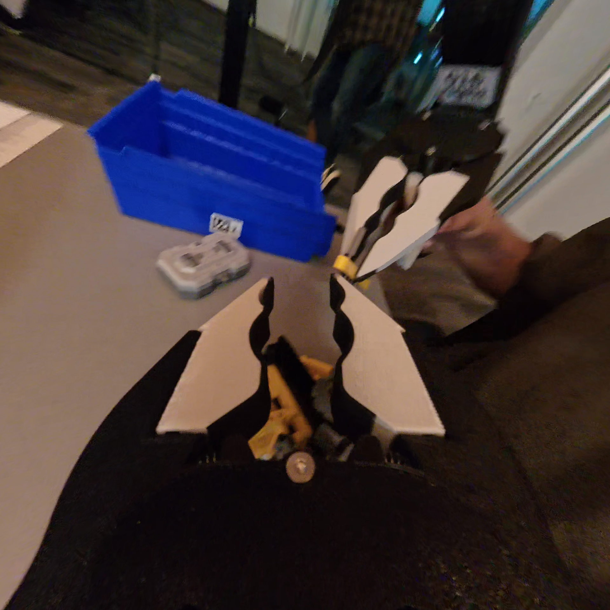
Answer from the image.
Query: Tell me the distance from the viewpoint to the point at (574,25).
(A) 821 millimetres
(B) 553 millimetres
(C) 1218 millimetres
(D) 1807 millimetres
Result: (D)
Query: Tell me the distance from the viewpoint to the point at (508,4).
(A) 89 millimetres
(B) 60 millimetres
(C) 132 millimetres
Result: (C)
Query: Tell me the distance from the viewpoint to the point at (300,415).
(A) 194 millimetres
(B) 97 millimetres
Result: (A)
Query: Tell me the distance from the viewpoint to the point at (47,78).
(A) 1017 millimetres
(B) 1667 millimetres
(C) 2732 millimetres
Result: (B)
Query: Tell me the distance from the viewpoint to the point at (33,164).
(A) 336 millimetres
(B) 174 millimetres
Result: (A)
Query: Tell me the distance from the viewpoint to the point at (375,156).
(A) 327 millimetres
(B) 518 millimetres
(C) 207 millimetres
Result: (C)
